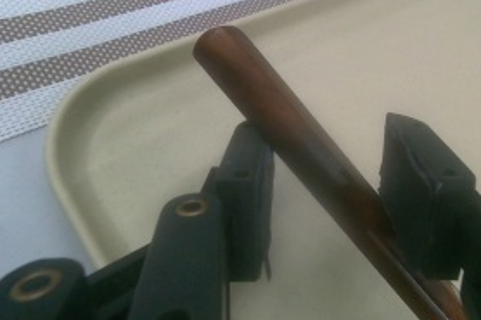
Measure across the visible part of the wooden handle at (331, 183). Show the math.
Actual size ~ 1.1 cm
Endpoints: (317, 196), (352, 166)
Size in the image = sqrt((352 - 317)**2 + (196 - 166)**2) = 46 px
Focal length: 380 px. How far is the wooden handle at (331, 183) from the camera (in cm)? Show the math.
Depth = focal length * actual size / size in the image = 380 * 1.1 / 46 = 9.1 cm
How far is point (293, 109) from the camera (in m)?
0.086
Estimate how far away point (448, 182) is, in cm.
7.2
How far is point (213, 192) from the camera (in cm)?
7.4
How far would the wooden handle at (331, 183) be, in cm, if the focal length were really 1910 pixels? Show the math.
Depth = focal length * actual size / size in the image = 1910 * 1.1 / 46 = 45.7 cm
